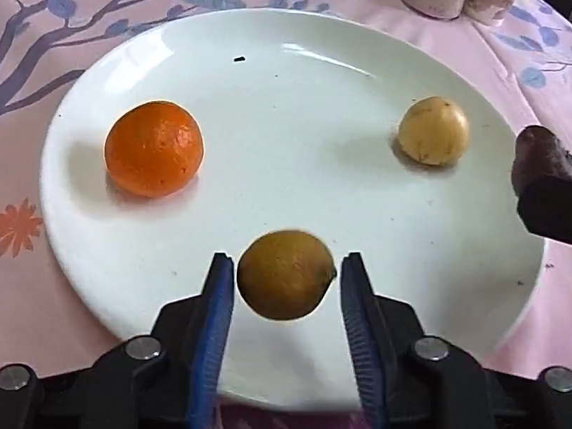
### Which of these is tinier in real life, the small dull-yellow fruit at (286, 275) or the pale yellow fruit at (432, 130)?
the small dull-yellow fruit

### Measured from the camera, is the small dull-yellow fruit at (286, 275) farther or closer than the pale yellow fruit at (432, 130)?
closer

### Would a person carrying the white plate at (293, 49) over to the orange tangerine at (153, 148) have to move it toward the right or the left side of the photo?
left

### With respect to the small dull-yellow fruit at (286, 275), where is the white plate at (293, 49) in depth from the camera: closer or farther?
farther

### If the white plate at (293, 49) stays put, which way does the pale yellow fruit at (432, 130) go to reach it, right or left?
left

